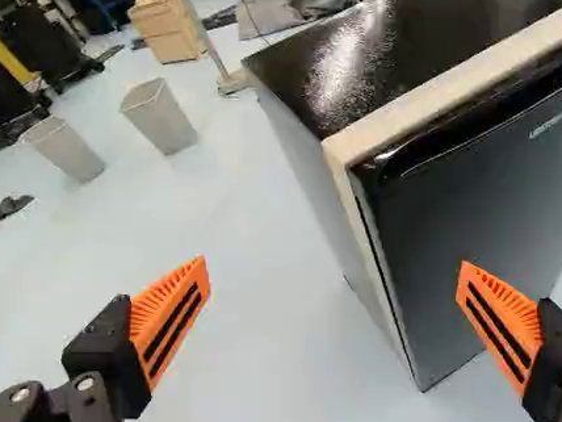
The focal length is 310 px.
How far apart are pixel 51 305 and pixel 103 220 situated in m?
0.511

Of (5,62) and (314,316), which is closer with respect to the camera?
(314,316)

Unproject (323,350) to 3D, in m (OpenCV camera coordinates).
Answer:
(0.133, 0.418, 0.952)

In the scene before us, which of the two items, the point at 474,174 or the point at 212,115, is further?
the point at 212,115

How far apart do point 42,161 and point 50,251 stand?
1410 millimetres

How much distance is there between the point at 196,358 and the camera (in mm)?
1125

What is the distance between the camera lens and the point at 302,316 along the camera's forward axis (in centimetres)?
105.6

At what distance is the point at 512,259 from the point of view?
484 mm

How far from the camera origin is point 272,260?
1.266 meters

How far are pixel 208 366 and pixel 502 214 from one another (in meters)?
1.009

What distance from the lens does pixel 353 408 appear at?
0.821 m

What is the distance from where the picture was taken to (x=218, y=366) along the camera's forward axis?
3.510 feet

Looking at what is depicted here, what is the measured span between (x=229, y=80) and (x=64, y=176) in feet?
4.550

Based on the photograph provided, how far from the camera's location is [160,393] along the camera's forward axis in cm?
109.2

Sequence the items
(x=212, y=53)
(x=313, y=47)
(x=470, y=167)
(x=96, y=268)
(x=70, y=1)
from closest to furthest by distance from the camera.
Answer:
(x=470, y=167), (x=313, y=47), (x=96, y=268), (x=212, y=53), (x=70, y=1)

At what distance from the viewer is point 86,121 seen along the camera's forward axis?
129.96 inches

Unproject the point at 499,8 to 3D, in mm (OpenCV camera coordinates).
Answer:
(294, -275, 366)

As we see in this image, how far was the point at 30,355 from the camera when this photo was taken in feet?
4.768

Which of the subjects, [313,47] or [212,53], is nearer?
[313,47]

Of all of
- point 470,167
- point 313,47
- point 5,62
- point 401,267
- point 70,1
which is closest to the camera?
point 470,167

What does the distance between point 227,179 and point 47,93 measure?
4.028 metres

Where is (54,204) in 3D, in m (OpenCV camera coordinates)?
(-1.450, -0.049, 2.330)

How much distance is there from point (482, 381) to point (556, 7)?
815 mm
